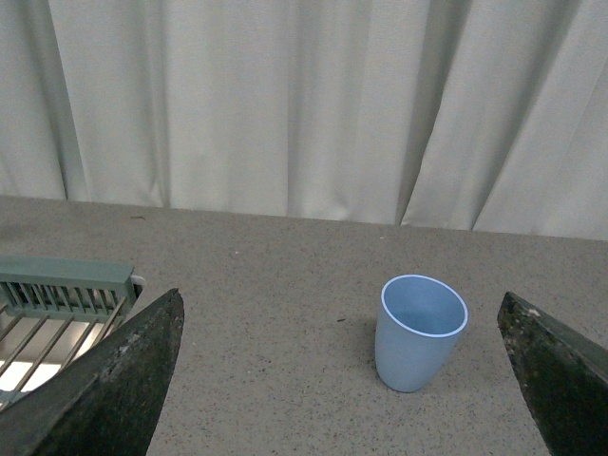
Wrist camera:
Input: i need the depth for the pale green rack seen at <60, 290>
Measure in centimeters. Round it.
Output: about 49 centimeters
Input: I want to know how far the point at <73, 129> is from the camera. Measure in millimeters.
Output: about 619 millimeters
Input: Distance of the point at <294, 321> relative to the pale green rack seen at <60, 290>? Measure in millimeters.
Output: about 310 millimeters
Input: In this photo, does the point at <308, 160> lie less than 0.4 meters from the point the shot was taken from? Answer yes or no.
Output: no
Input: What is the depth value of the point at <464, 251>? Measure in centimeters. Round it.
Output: about 61 centimeters
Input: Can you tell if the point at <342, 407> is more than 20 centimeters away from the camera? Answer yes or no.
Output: yes
